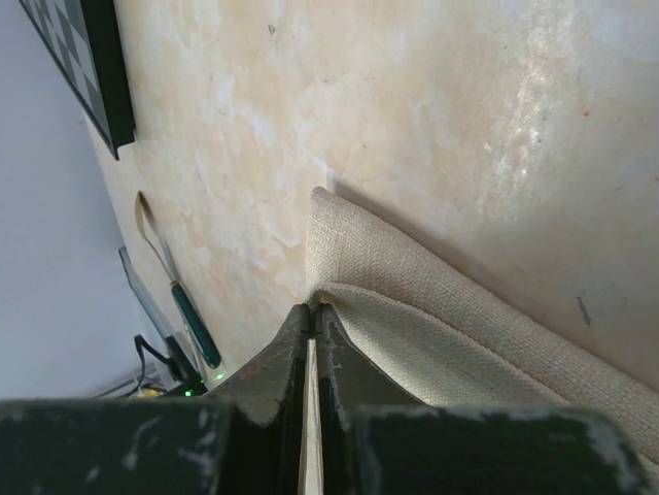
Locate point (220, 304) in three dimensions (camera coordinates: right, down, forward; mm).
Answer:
(-83, 44, 338)

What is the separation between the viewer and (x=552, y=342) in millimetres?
102

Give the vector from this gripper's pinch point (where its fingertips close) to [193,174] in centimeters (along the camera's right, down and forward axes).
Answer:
(-8.1, -6.7, 13.0)

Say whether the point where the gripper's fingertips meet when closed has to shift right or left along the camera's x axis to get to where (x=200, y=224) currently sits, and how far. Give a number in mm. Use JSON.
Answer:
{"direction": "left", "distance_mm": 84}

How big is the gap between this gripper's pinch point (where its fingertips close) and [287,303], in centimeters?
8.2

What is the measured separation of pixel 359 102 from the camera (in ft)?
0.428

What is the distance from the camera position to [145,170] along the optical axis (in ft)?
1.250

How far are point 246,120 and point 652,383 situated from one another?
0.545 ft

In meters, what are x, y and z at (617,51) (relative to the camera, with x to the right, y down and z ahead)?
(0.048, -0.033, 0.074)

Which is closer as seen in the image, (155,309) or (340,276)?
(340,276)

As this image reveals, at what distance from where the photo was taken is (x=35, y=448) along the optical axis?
31 millimetres

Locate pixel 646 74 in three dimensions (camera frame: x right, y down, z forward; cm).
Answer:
(5.1, -2.8, 7.2)

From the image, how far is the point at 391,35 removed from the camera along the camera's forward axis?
4.39 inches

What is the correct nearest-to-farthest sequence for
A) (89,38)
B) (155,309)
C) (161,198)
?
1. (89,38)
2. (161,198)
3. (155,309)

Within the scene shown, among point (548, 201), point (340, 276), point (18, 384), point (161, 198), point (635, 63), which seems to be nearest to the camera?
point (635, 63)

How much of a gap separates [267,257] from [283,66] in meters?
0.101

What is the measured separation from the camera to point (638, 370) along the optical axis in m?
0.090

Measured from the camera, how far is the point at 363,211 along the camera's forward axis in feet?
0.462

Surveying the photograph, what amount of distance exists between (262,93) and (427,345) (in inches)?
4.48

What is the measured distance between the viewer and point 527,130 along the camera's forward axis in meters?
0.091

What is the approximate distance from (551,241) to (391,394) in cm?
5.0

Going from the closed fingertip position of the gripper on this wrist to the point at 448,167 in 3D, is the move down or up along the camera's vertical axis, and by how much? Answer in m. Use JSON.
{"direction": "up", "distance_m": 0.041}

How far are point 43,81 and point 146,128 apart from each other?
329 mm

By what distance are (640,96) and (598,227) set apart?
25mm

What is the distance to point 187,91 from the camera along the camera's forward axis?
236mm

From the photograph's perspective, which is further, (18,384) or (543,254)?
(18,384)

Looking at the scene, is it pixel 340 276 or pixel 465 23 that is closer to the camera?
pixel 465 23
